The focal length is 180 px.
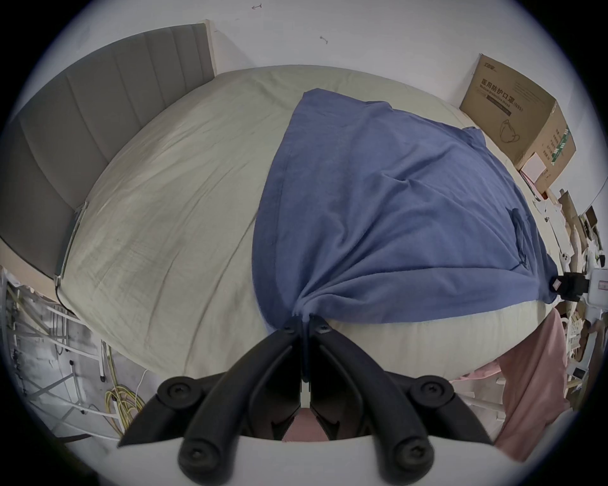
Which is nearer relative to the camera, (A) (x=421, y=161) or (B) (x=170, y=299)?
(B) (x=170, y=299)

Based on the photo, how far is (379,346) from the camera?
0.438 feet

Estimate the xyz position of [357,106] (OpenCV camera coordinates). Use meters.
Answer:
(0.120, -0.309, 0.316)

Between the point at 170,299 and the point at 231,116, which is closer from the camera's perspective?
the point at 170,299

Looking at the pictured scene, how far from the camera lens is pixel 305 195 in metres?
0.186

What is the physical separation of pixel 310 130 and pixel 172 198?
0.222 metres

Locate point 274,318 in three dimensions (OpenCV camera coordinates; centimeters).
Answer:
(-2.4, 5.9, 13.4)

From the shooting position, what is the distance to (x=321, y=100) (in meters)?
0.320

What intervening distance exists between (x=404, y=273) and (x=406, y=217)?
67mm

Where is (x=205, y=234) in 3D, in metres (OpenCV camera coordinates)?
(-0.097, -0.009, 0.161)

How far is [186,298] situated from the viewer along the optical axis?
134 millimetres

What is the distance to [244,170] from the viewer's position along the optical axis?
20.1 cm

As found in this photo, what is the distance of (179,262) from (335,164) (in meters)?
0.207

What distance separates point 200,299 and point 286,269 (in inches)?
3.15

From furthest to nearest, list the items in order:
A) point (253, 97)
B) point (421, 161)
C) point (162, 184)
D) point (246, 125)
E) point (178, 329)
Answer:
point (253, 97) → point (246, 125) → point (421, 161) → point (162, 184) → point (178, 329)

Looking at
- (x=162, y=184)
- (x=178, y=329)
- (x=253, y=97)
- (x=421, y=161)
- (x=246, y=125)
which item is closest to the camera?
(x=178, y=329)

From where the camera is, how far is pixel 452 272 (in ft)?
0.503

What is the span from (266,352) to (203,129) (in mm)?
364

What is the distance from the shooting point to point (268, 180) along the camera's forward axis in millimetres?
194

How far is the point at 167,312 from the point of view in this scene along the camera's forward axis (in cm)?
12.7

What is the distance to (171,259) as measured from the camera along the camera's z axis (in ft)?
0.486

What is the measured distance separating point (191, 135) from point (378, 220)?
34.5cm

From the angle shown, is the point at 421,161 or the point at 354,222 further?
the point at 421,161
